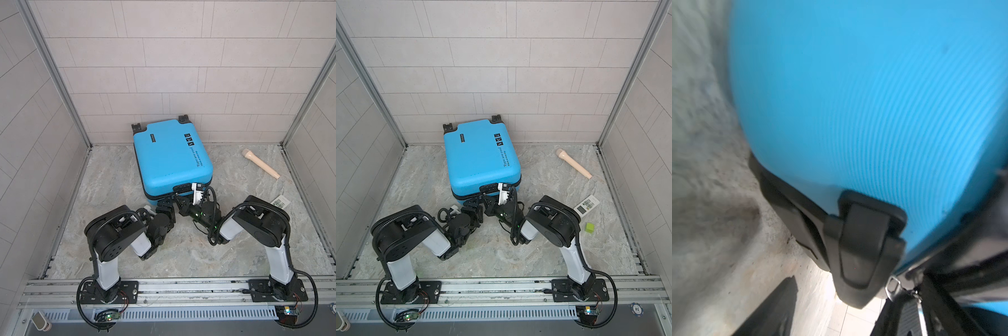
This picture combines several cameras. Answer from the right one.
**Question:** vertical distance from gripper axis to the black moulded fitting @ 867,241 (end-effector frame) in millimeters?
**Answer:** 41 millimetres up

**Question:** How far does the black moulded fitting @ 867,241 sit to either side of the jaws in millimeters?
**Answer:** 4 millimetres right

